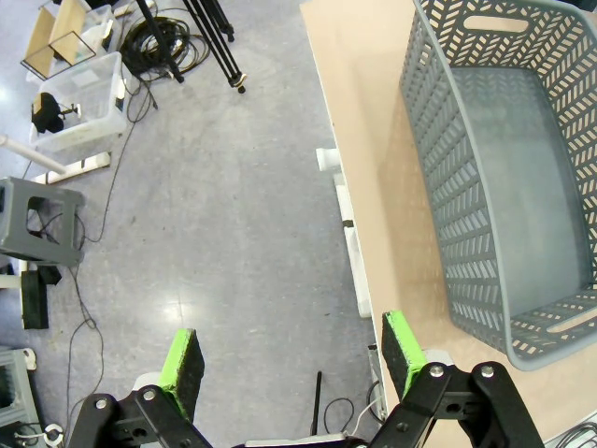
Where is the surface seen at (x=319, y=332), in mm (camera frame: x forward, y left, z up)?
(1138, -75, -378)

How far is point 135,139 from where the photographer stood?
1329 mm

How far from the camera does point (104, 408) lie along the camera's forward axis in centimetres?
7.9

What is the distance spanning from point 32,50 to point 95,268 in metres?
1.123

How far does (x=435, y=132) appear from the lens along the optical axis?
0.259m

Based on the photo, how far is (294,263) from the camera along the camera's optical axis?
1.185 m

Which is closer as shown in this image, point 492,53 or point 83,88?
point 492,53

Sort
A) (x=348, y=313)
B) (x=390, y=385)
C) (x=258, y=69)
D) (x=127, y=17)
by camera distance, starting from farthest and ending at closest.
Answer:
(x=127, y=17) > (x=258, y=69) > (x=348, y=313) > (x=390, y=385)

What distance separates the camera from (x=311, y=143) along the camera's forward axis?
4.115 ft

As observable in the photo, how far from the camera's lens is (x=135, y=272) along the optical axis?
1236 millimetres

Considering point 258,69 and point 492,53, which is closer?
point 492,53

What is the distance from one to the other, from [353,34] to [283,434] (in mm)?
1246

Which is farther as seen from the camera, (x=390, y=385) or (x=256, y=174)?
(x=256, y=174)

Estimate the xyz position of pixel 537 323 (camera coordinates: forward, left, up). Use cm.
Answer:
(24.7, -22.0, -9.1)

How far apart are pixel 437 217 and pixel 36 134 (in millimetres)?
1742

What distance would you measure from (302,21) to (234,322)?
130.2 cm

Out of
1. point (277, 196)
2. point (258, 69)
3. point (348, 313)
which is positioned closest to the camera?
point (348, 313)

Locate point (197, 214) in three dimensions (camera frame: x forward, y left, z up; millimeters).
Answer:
(1247, 383, 36)

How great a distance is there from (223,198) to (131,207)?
0.412m

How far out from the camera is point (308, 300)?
45.63 inches

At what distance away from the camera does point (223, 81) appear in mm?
1331

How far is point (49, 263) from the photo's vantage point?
3.965 feet

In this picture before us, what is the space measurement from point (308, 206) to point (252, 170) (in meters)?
0.253
